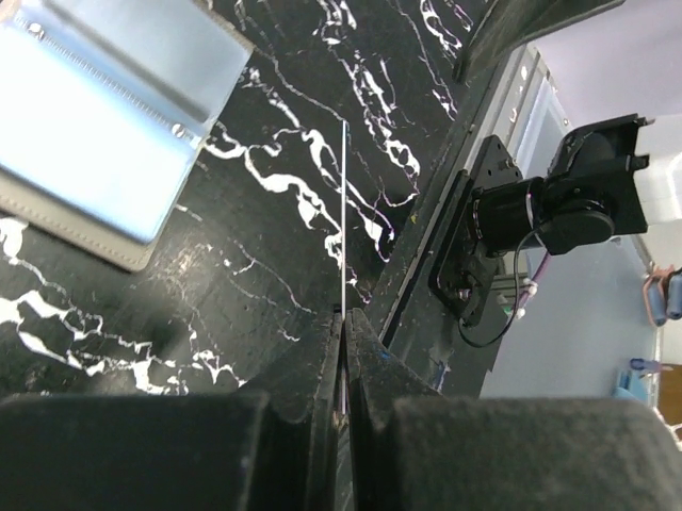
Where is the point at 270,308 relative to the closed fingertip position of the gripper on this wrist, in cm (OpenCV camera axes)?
(-4.3, 1.3, 12.8)

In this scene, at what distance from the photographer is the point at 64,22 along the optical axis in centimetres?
21.1

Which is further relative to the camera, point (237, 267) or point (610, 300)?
point (610, 300)

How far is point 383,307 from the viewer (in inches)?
13.43

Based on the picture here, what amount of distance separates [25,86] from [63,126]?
0.066 ft

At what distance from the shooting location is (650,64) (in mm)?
530

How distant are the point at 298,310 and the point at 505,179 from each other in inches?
11.55

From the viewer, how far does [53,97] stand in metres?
0.203

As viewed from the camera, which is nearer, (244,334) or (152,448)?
(152,448)

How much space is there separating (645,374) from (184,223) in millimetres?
728

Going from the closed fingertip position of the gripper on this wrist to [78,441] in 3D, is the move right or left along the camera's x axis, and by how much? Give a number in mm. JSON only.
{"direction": "left", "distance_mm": 19}

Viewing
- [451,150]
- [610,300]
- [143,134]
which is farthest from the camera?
[610,300]

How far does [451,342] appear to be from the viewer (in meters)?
0.391

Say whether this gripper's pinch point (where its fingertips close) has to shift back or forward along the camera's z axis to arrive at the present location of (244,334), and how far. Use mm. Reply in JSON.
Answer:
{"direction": "forward", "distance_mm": 114}

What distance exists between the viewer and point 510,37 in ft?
0.472

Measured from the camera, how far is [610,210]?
12.93 inches

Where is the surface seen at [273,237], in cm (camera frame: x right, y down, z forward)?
(-4.1, -1.1, 28.6)

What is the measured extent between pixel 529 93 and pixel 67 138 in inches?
20.28

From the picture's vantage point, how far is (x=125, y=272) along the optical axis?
226mm

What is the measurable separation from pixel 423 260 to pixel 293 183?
0.136 meters

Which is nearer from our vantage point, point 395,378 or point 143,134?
point 395,378

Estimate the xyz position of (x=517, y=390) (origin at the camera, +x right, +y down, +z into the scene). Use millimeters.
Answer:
(175, 134, 451)

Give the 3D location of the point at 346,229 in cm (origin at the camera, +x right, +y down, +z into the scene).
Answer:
(0.4, -1.8, 32.8)

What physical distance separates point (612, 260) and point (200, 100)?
0.646 metres

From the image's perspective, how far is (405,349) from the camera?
0.353m

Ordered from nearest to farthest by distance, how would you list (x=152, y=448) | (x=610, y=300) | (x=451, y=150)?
(x=152, y=448) < (x=451, y=150) < (x=610, y=300)

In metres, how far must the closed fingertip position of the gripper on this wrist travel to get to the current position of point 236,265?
0.132
